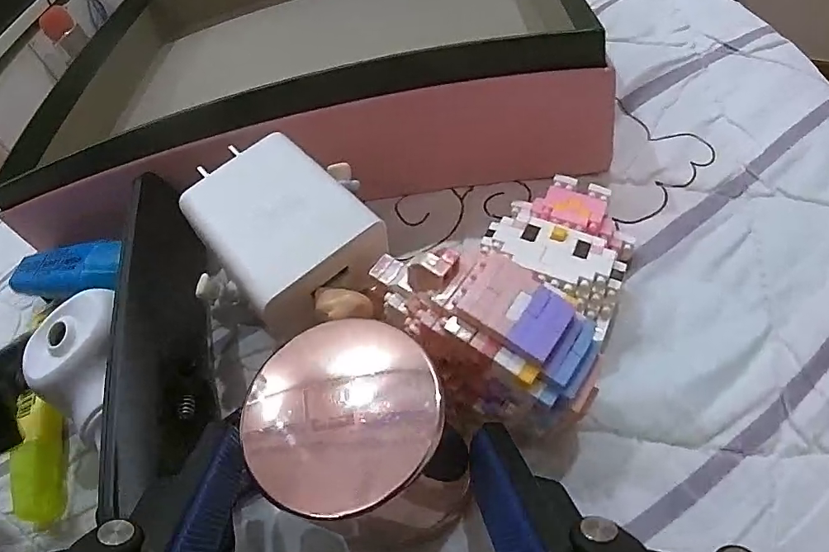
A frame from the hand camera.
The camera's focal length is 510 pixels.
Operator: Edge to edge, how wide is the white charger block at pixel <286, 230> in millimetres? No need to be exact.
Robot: 39
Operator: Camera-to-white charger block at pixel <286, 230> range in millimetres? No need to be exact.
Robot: 131
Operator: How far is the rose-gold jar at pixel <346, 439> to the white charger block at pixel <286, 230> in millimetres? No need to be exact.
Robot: 59
